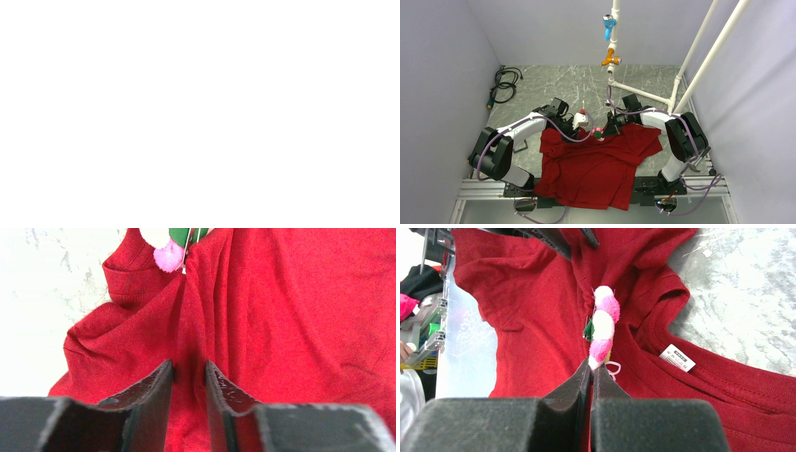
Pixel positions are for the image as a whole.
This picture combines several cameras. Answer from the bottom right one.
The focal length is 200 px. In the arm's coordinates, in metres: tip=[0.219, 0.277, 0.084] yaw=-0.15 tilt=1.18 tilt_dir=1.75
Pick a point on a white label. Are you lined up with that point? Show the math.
White label: pixel (677, 357)
Going straight down, the gripper lands at: (626, 367)
Error right in the picture ≈ 0.042 m
Error up in the picture ≈ 0.006 m
Picture right, in the arm's axes = (cos(yaw), sin(yaw)) = (cos(-0.15), sin(-0.15)) = (0.989, -0.149)
Picture up, in the arm's axes = (-sin(yaw), cos(yaw)) = (0.149, 0.989)
Move = error right × picture right + error up × picture up = 0.042 × (0.989, -0.149) + 0.006 × (0.149, 0.989) = (0.042, 0.000) m
Target = tip + move = (0.219, 0.277) + (0.042, 0.000) = (0.261, 0.277) m
Length of the move = √(0.042² + 0.000²) = 0.042 m
Lined up (within 0.02 m)? 0.042 ≥ 0.02, so no
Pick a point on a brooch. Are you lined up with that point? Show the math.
Brooch: pixel (604, 323)
Going straight down, the gripper lands at: (626, 367)
Error right in the picture ≈ 0.029 m, ignoring height (the point only appears left of the landing spot because of the viewpoint)
Error up in the picture ≈ 0.020 m
Picture right, in the arm's axes = (cos(yaw), sin(yaw)) = (cos(-0.15), sin(-0.15)) = (0.989, -0.149)
Picture up, in the arm's axes = (-sin(yaw), cos(yaw)) = (0.149, 0.989)
Move = error right × picture right + error up × picture up = 0.029 × (0.989, -0.149) + 0.020 × (0.149, 0.989) = (0.032, 0.015) m
Target = tip + move = (0.219, 0.277) + (0.032, 0.015) = (0.251, 0.292) m
Length of the move = √(0.032² + 0.015²) = 0.035 m
Lined up (within 0.02 m)? 0.035 ≥ 0.02, so no
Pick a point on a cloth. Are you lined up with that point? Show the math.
Cloth: pixel (526, 312)
Going straight down, the gripper lands at: (626, 367)
Error right in the picture ≈ -0.210 m
Error up in the picture ≈ 0.102 m
Picture right, in the arm's axes = (cos(yaw), sin(yaw)) = (cos(-0.15), sin(-0.15)) = (0.989, -0.149)
Picture up, in the arm's axes = (-sin(yaw), cos(yaw)) = (0.149, 0.989)
Move = error right × picture right + error up × picture up = -0.210 × (0.989, -0.149) + 0.102 × (0.149, 0.989) = (-0.192, 0.132) m
Target = tip + move = (0.219, 0.277) + (-0.192, 0.132) = (0.027, 0.409) m
Length of the move = √((-0.192)² + 0.132²) = 0.233 m
Lined up (within 0.02 m)? 0.233 ≥ 0.02, so no
